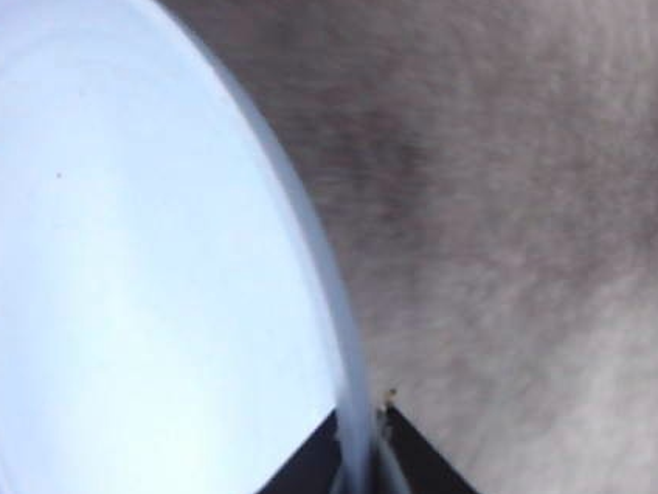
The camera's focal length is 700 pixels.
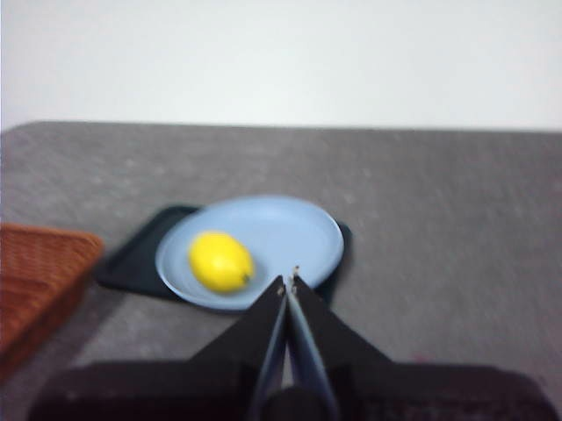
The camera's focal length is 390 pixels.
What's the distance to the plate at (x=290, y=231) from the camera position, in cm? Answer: 47.9
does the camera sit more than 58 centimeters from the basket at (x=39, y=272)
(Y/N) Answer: N
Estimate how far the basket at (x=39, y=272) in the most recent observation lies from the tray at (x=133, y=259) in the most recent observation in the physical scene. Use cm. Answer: 9.8
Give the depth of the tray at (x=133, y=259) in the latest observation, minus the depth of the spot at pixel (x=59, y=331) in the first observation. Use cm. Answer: 26.7
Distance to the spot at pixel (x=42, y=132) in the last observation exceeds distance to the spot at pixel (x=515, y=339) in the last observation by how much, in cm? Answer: 56.2
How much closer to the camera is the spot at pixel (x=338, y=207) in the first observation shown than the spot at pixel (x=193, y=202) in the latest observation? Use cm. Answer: 38.2
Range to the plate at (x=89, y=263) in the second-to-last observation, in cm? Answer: 19.3
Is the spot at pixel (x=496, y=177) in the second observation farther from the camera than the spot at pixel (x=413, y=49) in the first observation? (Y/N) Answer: Y
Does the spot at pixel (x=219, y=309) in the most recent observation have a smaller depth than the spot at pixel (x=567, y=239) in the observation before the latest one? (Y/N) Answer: N
